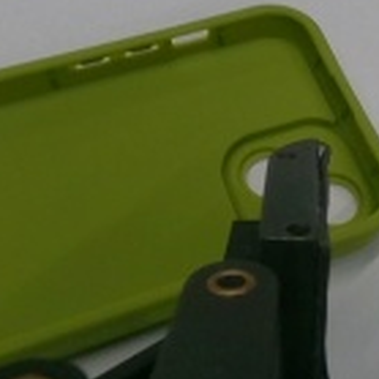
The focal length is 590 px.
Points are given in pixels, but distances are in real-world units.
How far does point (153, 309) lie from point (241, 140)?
0.054 metres

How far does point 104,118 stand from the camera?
16.9 cm

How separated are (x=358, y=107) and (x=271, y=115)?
0.025 metres

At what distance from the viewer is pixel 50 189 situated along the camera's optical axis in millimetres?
159

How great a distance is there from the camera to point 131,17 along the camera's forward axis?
18.6 centimetres

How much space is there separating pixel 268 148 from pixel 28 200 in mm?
62

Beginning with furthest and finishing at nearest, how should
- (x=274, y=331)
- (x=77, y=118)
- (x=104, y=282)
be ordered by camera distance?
(x=77, y=118) → (x=104, y=282) → (x=274, y=331)

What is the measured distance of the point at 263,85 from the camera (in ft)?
0.557

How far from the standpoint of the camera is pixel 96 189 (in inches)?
6.22

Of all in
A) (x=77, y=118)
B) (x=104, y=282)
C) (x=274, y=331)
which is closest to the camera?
(x=274, y=331)

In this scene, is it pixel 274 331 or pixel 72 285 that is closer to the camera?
pixel 274 331

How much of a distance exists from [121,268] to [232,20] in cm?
7.9

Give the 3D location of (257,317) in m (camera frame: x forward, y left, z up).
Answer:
(0.066, -0.008, -0.014)

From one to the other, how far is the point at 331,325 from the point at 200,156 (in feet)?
0.183

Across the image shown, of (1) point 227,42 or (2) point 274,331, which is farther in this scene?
(1) point 227,42

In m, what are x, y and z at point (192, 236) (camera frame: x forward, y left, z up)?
(0.149, -0.001, -0.011)

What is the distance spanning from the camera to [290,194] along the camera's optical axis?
8.6 cm

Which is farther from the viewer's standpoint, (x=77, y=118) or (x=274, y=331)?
(x=77, y=118)

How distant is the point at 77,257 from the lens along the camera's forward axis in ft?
0.490

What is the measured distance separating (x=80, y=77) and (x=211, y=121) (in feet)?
0.131

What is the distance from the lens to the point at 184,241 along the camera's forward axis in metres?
0.149

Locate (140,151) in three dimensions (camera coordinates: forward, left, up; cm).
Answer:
(16.3, 1.2, 1.0)

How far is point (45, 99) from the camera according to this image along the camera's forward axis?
0.174m
